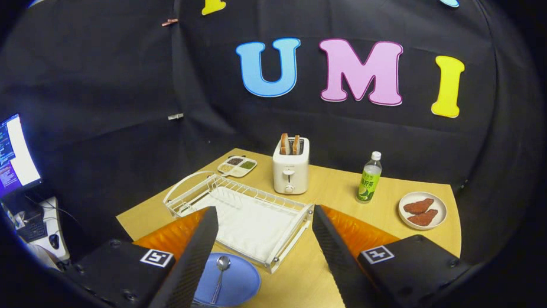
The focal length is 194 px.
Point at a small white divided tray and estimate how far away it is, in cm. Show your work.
Pixel: (237, 166)
Edge pixels: (217, 166), (255, 166)
Span in pixels = 255 - 217 = 38 px
True span ≈ 17.4 cm
Distance = focal length · true span / span in pixels = 194 · 17.4 / 38 = 88.8 cm
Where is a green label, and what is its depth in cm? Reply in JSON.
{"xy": [369, 179], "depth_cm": 53.2}
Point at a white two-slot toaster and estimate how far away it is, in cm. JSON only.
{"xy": [290, 168], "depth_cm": 61.3}
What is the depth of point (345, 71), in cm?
69.6
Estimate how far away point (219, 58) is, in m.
0.916
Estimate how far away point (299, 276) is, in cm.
33.1
